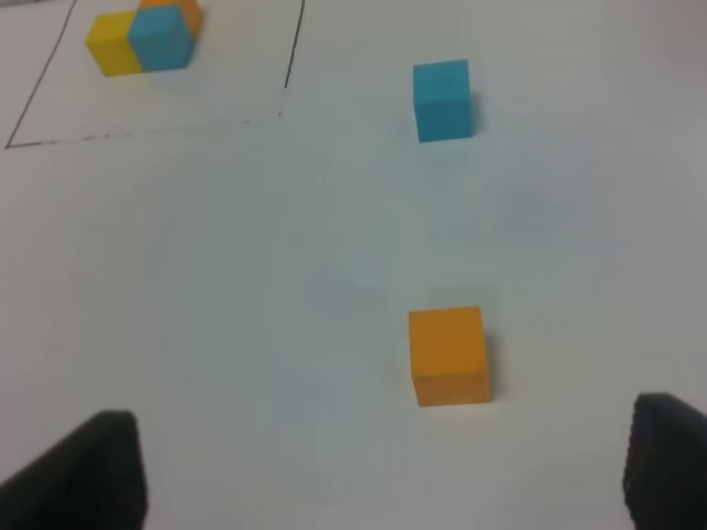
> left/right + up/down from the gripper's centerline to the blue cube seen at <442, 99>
6.1 cm to the right and 0.5 cm up.
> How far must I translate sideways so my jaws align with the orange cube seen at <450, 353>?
Just about 4.9 cm to the right.
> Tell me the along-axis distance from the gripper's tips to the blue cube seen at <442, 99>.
Roughly 37.9 cm.
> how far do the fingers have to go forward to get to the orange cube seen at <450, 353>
Something like 21.1 cm.
